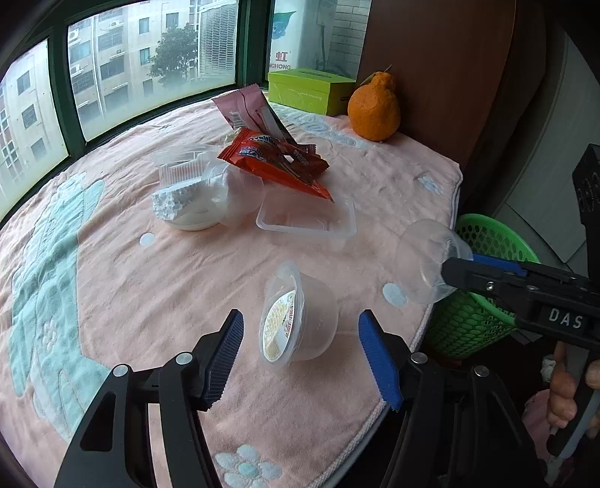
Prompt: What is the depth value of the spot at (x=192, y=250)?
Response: Around 20.4 cm.

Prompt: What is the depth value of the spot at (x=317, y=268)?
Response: Around 20.3 cm.

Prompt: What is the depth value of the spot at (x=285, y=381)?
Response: Around 14.1 cm.

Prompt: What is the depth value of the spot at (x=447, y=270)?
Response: Around 12.9 cm.

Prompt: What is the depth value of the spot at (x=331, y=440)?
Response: Around 11.6 cm.

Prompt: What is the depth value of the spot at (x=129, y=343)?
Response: Around 14.1 cm.

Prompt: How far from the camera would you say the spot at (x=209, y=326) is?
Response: 16.1 cm from the camera.

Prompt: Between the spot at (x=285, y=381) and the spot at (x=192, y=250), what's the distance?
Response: About 14.4 cm apart.

